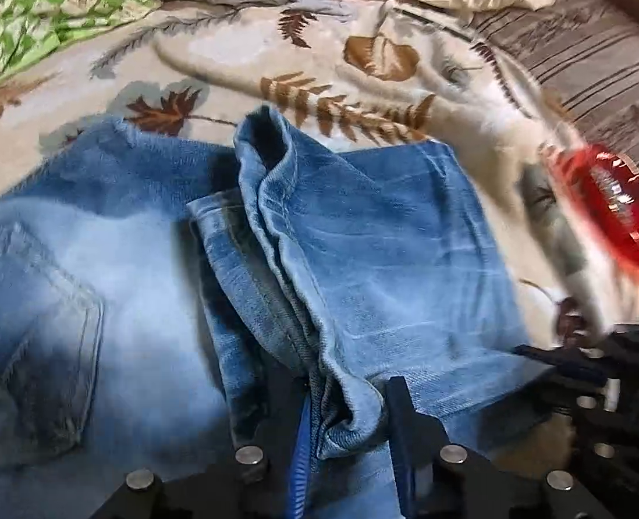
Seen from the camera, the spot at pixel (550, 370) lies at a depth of 6 inches.
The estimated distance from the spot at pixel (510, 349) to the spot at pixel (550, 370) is 1 inch.
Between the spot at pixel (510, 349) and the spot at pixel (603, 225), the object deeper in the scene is the spot at pixel (603, 225).
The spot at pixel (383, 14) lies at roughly 19 inches from the camera.
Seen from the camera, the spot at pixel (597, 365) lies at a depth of 6 inches.
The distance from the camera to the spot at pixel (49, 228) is 5 inches.
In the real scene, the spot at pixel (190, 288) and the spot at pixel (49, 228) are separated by 3 inches, point to point.
